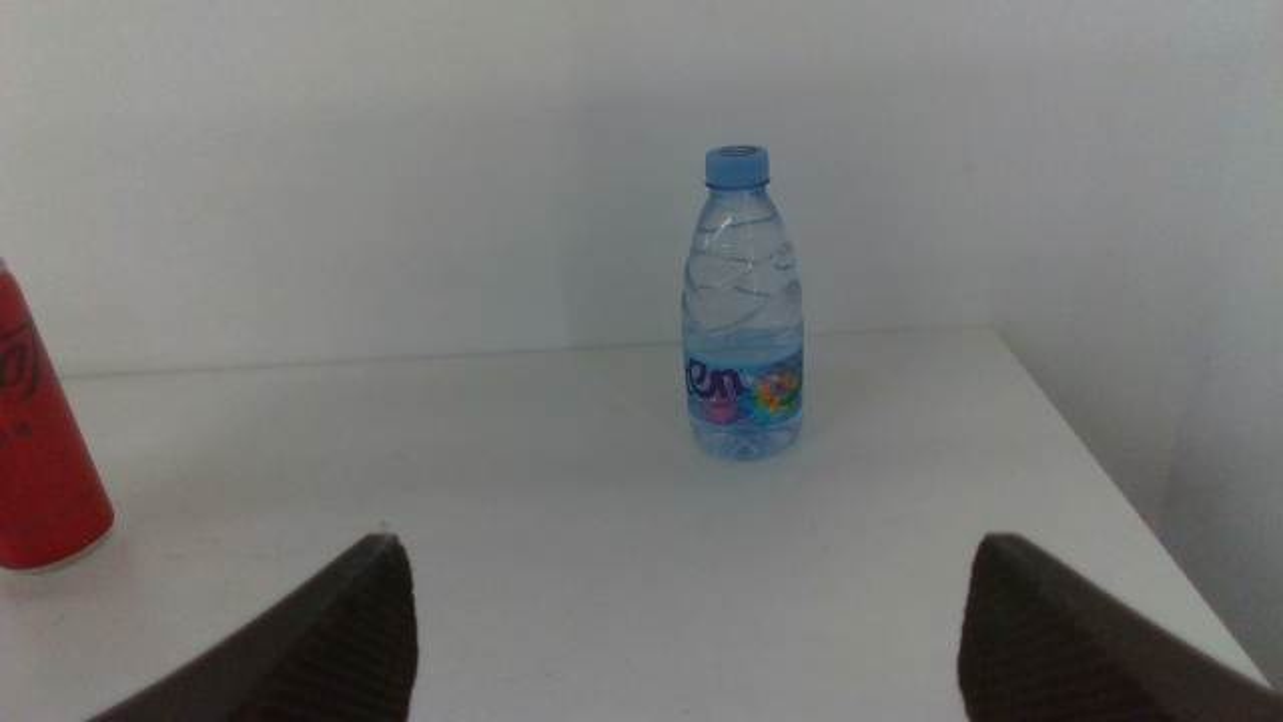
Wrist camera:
Of the two upright gridlines in a rule-of-thirds overlay, which one, left or right, is more distant from the red can at [55, 504]? Answer: right
Which way does the red can at [55, 504] travel if it's shoved inward, toward the photo's middle, left or right? Answer: right
